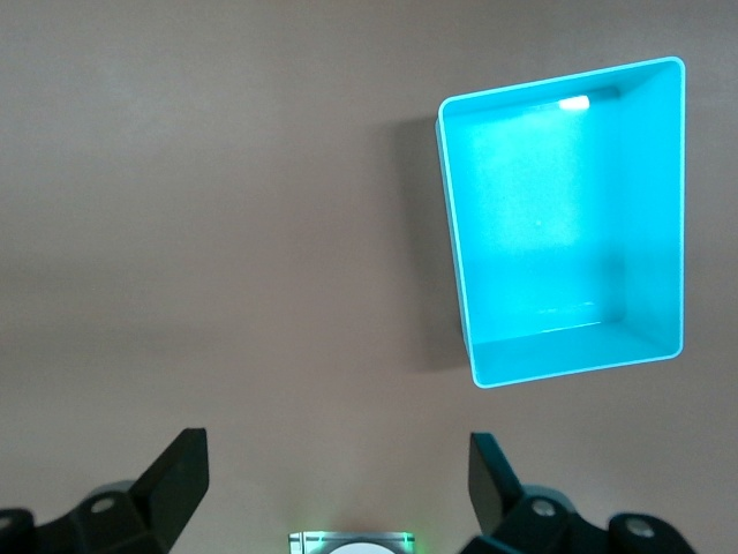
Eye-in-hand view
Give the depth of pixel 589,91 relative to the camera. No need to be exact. Looks like 52 centimetres.
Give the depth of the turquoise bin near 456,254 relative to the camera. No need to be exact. Looks like 54 centimetres.
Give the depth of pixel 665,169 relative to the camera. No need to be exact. Looks like 47 centimetres.
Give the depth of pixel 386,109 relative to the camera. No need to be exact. Looks like 54 centimetres.
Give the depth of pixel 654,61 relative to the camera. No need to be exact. Looks like 42 centimetres.
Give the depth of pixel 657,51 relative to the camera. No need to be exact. Looks like 52 centimetres.
